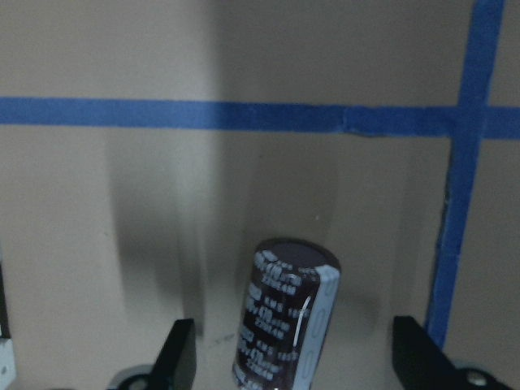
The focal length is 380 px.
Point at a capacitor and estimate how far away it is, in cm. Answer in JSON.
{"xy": [295, 275], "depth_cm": 12.0}
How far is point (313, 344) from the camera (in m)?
0.129
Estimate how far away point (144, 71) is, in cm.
13.1
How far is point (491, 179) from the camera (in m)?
0.135
